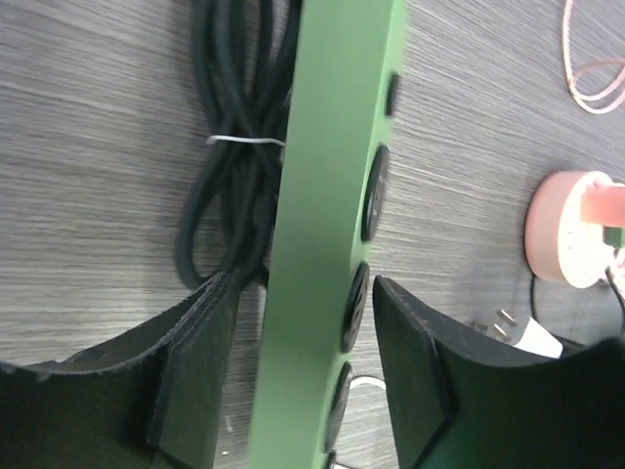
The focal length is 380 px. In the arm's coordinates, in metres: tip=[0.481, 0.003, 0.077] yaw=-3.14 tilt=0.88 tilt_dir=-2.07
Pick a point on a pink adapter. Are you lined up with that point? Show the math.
Pink adapter: at (573, 202)
Going straight down, the gripper lands at: (304, 283)
Error right in the picture ≈ 0.261 m
Error up in the picture ≈ 0.026 m
Picture right, in the arm's axes = (cos(yaw), sin(yaw)) = (cos(-3.14), sin(-3.14)) = (-1.000, -0.002)
Picture up, in the arm's axes = (-sin(yaw), cos(yaw)) = (0.002, -1.000)
Move = error right × picture right + error up × picture up = 0.261 × (-1.000, -0.002) + 0.026 × (0.002, -1.000) = (-0.261, -0.027) m
Goal = tip + move = (0.481, 0.003) + (-0.261, -0.027) = (0.220, -0.024) m
Length of the move = √((-0.261)² + (-0.027)²) = 0.262 m
Lined up (within 0.02 m)? 0.262 ≥ 0.02, so no
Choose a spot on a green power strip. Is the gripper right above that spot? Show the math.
Green power strip: at (350, 49)
Going straight down, the gripper lands at: (304, 283)
Error right in the picture ≈ -0.005 m (as if seen from straight overhead; perspective puts the point's pixel right of the landing spot)
Error up in the picture ≈ 0.076 m
Picture right, in the arm's axes = (cos(yaw), sin(yaw)) = (cos(-3.14), sin(-3.14)) = (-1.000, -0.002)
Picture up, in the arm's axes = (-sin(yaw), cos(yaw)) = (0.002, -1.000)
Move = error right × picture right + error up × picture up = -0.005 × (-1.000, -0.002) + 0.076 × (0.002, -1.000) = (0.005, -0.076) m
Goal = tip + move = (0.481, 0.003) + (0.005, -0.076) = (0.486, -0.073) m
Length of the move = √(0.005² + (-0.076)²) = 0.076 m
Lined up (within 0.02 m)? 0.076 ≥ 0.02, so no
